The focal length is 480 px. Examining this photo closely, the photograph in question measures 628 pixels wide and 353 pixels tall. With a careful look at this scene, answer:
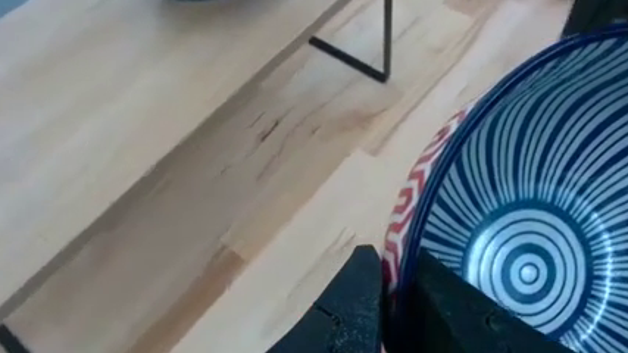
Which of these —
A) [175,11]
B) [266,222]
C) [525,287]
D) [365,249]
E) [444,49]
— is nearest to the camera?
[365,249]

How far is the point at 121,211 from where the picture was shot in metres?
0.30

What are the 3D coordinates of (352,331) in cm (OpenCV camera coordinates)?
(0.5, 2.2, 6.6)

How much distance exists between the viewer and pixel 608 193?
0.14 m

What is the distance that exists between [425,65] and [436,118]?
0.249 ft

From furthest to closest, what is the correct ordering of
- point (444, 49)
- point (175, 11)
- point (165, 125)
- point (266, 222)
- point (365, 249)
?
point (444, 49) → point (266, 222) → point (175, 11) → point (165, 125) → point (365, 249)

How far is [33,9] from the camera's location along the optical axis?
387 mm

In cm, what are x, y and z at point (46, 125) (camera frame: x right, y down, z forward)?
(-17.8, -3.4, 32.9)

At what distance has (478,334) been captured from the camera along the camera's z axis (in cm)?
6.4

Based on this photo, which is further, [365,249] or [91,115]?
[91,115]

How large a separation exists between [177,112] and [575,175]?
25.8 centimetres

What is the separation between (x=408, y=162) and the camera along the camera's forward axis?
0.46 meters

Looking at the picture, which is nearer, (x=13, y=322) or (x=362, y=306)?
(x=362, y=306)

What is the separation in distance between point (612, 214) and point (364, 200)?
0.31 meters

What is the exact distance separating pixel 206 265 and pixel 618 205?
1.167ft

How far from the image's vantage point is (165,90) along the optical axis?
33.8 cm

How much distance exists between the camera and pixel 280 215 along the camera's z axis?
0.45m

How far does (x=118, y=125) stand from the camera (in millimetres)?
326

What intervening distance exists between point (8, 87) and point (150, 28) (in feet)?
0.35

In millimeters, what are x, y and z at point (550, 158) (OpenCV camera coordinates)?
(68, -5, 132)

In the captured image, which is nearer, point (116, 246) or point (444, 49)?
point (116, 246)

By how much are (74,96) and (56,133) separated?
3.1 cm

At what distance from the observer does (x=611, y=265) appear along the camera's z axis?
0.451 feet
